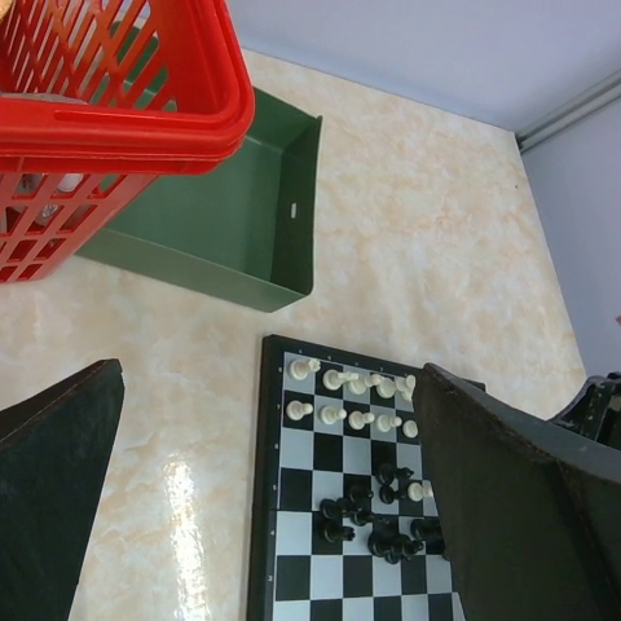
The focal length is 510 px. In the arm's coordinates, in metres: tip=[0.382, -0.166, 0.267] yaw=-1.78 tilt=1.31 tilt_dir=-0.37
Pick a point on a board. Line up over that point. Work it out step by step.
Board: pixel (304, 576)
Spot straight below the gripper: (84, 456)
Offset right in the image: about 0.175 m
Offset up in the image: about -0.081 m
Image right, in the arm's axes = (cos(yaw), sin(yaw)) = (cos(-1.78), sin(-1.78)) = (-0.208, -0.978)
Image up, in the arm's axes = (-sin(yaw), cos(yaw)) = (0.978, -0.208)
Move = offset right * image right + offset up * image up = 0.175 * (-0.208, -0.978) + (-0.081) * (0.978, -0.208) = (-0.116, -0.154) m
Goal = tip + move = (0.382, -0.166) + (-0.116, -0.154) = (0.266, -0.320) m
Distance to move = sqrt((-0.116)^2 + (-0.154)^2) = 0.193 m
Lined up before the move (within 0.02 m)? 0.193 >= 0.02, so no
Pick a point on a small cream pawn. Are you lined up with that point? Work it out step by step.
Small cream pawn: pixel (330, 414)
Spot straight below the gripper: (84, 456)
Offset right in the image: about 0.198 m
Offset up in the image: about 0.045 m
Image right, in the arm's axes = (cos(yaw), sin(yaw)) = (cos(-1.78), sin(-1.78)) = (-0.208, -0.978)
Image up, in the arm's axes = (-sin(yaw), cos(yaw)) = (0.978, -0.208)
Move = offset right * image right + offset up * image up = 0.198 * (-0.208, -0.978) + 0.045 * (0.978, -0.208) = (0.003, -0.203) m
Goal = tip + move = (0.382, -0.166) + (0.003, -0.203) = (0.385, -0.369) m
Distance to move = sqrt(0.003^2 + (-0.203)^2) = 0.203 m
Lined up (within 0.02 m)? 0.203 >= 0.02, so no
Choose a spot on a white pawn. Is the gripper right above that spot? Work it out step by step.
White pawn: pixel (296, 410)
Spot straight below the gripper: (84, 456)
Offset right in the image: about 0.163 m
Offset up in the image: about 0.045 m
Image right, in the arm's axes = (cos(yaw), sin(yaw)) = (cos(-1.78), sin(-1.78)) = (-0.208, -0.978)
Image up, in the arm's axes = (-sin(yaw), cos(yaw)) = (0.978, -0.208)
Move = offset right * image right + offset up * image up = 0.163 * (-0.208, -0.978) + 0.045 * (0.978, -0.208) = (0.010, -0.169) m
Goal = tip + move = (0.382, -0.166) + (0.010, -0.169) = (0.392, -0.335) m
Distance to move = sqrt(0.010^2 + (-0.169)^2) = 0.169 m
Lined up (within 0.02 m)? 0.169 >= 0.02, so no
